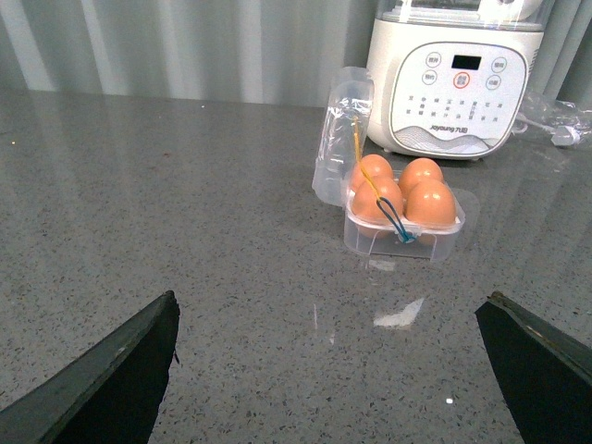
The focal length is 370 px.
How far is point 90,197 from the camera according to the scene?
15.27 inches

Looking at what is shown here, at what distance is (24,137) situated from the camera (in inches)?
20.86

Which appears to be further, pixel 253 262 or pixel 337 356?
pixel 253 262

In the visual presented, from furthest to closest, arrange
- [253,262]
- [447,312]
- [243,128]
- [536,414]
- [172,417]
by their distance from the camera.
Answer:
1. [243,128]
2. [253,262]
3. [447,312]
4. [172,417]
5. [536,414]

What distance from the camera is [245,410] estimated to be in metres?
0.20

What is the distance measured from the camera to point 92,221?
347 mm

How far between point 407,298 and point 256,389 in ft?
0.44

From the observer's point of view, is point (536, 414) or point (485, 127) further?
point (485, 127)

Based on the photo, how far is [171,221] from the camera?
1.162 ft

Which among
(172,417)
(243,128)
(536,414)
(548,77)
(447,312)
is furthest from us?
(548,77)

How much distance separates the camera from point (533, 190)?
460mm

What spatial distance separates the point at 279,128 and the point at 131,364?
585 millimetres

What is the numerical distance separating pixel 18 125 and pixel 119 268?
451mm

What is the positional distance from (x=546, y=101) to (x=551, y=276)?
46.2cm

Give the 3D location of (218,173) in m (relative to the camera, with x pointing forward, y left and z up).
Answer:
(0.453, 0.094, 0.067)

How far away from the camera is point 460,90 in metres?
0.44

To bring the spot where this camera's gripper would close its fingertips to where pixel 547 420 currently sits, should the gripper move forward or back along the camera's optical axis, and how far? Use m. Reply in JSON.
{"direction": "back", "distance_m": 0.024}

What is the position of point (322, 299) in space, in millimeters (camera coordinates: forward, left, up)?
(273, -20, -53)

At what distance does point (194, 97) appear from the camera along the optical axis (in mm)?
745

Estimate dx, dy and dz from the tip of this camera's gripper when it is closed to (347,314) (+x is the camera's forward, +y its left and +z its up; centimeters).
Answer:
(15.9, -2.7, -4.0)

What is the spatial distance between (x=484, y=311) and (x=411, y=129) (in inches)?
16.06

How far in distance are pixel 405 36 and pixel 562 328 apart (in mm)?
347

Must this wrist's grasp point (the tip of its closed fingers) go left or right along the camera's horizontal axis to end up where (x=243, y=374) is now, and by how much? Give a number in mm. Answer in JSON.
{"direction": "left", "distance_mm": 39}

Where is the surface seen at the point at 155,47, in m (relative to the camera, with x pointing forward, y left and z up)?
(0.696, 0.266, 0.342)

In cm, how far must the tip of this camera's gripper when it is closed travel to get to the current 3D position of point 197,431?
13.1

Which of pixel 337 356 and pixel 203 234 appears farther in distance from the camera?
pixel 203 234

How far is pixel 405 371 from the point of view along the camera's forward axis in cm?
22.2
